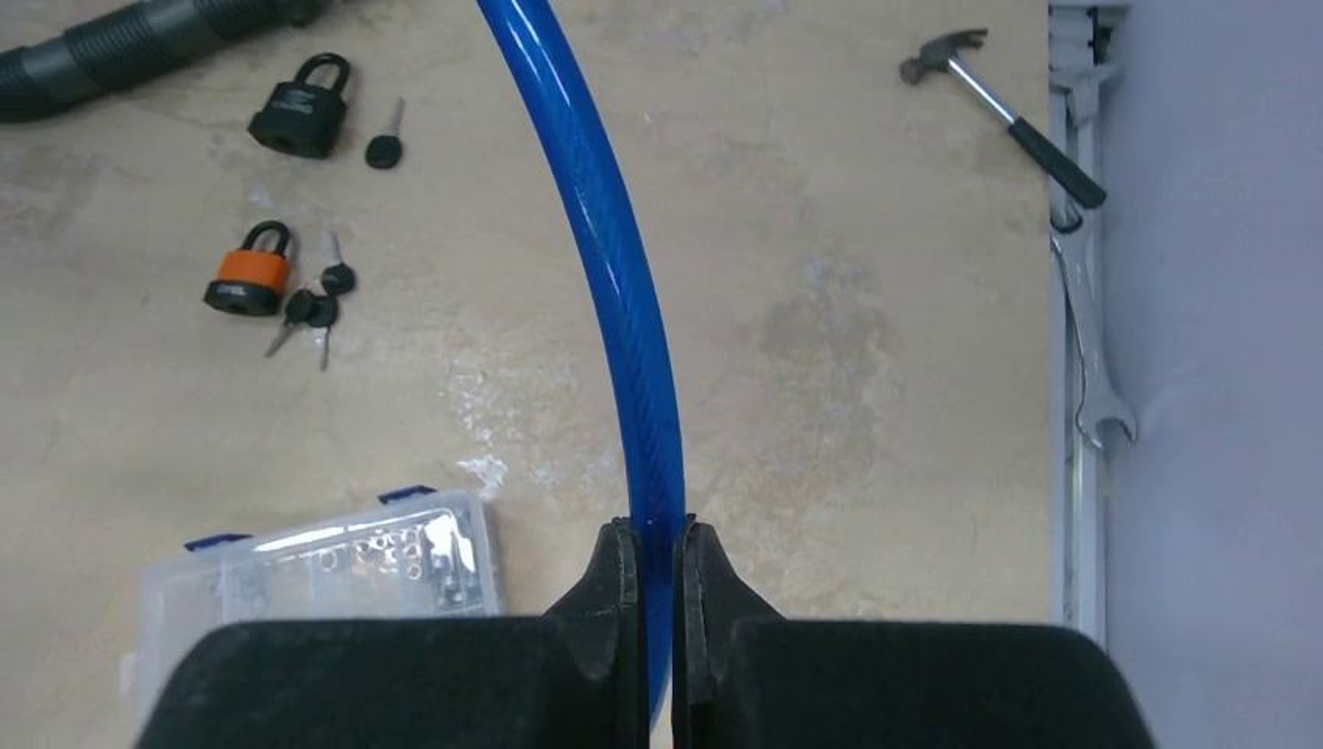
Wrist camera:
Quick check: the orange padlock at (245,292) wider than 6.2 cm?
No.
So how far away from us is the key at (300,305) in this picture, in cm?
46.9
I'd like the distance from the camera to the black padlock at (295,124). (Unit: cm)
49.2
